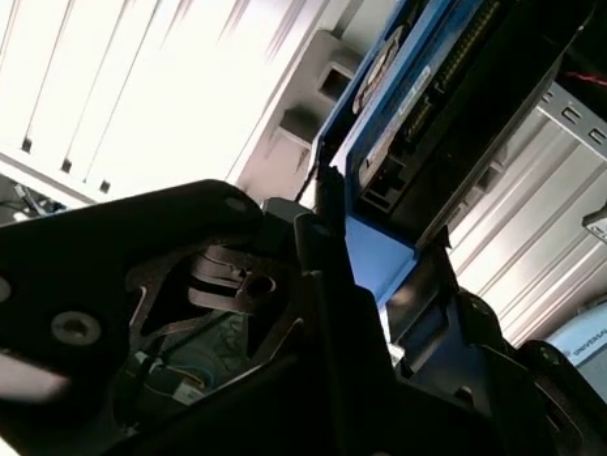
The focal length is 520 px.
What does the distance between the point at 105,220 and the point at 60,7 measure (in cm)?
44.6

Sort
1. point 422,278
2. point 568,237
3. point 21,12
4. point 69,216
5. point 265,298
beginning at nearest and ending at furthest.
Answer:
point 69,216 → point 265,298 → point 422,278 → point 21,12 → point 568,237

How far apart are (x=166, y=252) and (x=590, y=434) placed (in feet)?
0.295

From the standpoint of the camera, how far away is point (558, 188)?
49.4 centimetres

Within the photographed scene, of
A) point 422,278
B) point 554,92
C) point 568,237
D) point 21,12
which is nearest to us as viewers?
point 422,278

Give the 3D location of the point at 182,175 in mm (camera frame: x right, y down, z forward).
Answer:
(-119, -51, 525)

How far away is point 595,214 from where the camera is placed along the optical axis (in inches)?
14.57

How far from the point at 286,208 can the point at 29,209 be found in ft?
5.146

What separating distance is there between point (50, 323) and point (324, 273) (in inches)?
1.85

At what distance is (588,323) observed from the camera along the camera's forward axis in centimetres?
52.5

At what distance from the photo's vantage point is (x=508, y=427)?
0.081 m

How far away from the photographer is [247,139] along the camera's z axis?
501 millimetres

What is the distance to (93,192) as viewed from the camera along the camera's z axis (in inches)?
21.34

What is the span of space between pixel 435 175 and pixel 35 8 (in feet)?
1.471

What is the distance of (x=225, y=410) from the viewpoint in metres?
0.070

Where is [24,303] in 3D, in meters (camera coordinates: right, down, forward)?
(-0.036, 0.010, 0.069)

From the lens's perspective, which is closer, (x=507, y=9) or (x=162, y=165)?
(x=507, y=9)

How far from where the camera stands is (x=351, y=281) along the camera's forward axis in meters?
0.099

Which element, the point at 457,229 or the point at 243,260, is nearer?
the point at 243,260

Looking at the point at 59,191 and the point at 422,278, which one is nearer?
the point at 422,278

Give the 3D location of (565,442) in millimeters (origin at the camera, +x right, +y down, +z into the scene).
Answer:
(55, 45, 101)

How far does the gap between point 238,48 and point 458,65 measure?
365 mm

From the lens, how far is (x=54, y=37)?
47.0 cm
